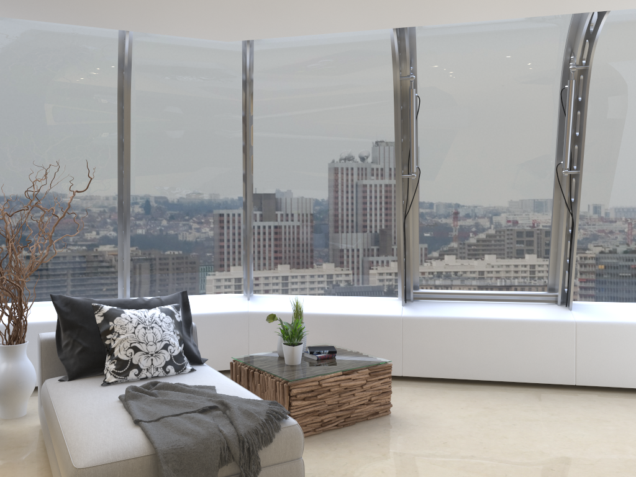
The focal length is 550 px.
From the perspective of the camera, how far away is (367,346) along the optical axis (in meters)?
5.33

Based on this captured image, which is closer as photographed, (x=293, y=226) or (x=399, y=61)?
(x=399, y=61)

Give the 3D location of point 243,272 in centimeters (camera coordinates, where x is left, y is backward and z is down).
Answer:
(82, -603, 38)

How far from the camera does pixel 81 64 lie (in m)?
4.84

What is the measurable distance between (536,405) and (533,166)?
2134 mm

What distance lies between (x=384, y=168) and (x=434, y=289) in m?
1.35

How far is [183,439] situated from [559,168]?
406cm

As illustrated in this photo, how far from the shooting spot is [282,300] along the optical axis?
18.9ft

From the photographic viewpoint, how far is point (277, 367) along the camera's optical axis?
4.13m

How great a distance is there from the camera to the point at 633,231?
5.11 m

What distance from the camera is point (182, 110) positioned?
530cm

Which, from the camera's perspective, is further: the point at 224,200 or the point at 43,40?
the point at 224,200

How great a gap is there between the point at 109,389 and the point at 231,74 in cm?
315

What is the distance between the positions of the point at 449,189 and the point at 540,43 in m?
1.49

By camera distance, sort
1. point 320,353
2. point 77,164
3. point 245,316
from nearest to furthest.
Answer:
point 320,353, point 77,164, point 245,316

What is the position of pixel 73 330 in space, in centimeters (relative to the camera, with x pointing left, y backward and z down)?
(171, -384, 64)

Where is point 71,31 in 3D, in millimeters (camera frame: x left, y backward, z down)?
(2057, -4600, -1730)

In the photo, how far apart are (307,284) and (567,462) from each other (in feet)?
10.3

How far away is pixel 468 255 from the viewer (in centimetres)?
549

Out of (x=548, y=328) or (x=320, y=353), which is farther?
(x=548, y=328)

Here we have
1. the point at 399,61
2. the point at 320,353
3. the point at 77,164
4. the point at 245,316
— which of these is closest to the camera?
the point at 320,353

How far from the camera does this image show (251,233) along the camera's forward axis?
588cm

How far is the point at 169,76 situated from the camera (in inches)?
202
